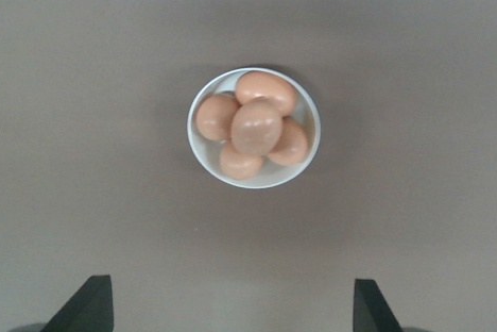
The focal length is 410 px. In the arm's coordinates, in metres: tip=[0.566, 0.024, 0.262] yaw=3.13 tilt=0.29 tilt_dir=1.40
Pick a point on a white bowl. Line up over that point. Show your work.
White bowl: at (272, 176)
Going straight down, the gripper lands at: (260, 111)
Error right in the image ~ 0.010 m
Error up in the image ~ -0.074 m
Image right, in the arm's axes = (cos(yaw), sin(yaw)) = (cos(3.13), sin(3.13)) = (-1.000, 0.012)
Image up, in the arm's axes = (-sin(yaw), cos(yaw)) = (-0.012, -1.000)
Move = error right * image right + error up * image up = 0.010 * (-1.000, 0.012) + (-0.074) * (-0.012, -1.000) = (-0.009, 0.074) m
New position = tip + move = (0.566, 0.024) + (-0.009, 0.074) = (0.557, 0.098) m
Length of the move = sqrt((-0.009)**2 + 0.074**2) = 0.075 m
Lined up before the move (within 0.02 m)? 0.075 >= 0.02, so no
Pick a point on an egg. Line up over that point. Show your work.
Egg: at (257, 83)
Going straight down, the gripper lands at: (260, 111)
Error right in the image ~ -0.003 m
Error up in the image ~ 0.021 m
Image right, in the arm's axes = (cos(yaw), sin(yaw)) = (cos(3.13), sin(3.13)) = (-1.000, 0.012)
Image up, in the arm's axes = (-sin(yaw), cos(yaw)) = (-0.012, -1.000)
Move = error right * image right + error up * image up = -0.003 * (-1.000, 0.012) + 0.021 * (-0.012, -1.000) = (0.003, -0.021) m
New position = tip + move = (0.566, 0.024) + (0.003, -0.021) = (0.569, 0.003) m
Length of the move = sqrt(0.003**2 + (-0.021)**2) = 0.021 m
Lined up before the move (within 0.02 m)? 0.021 >= 0.02, so no
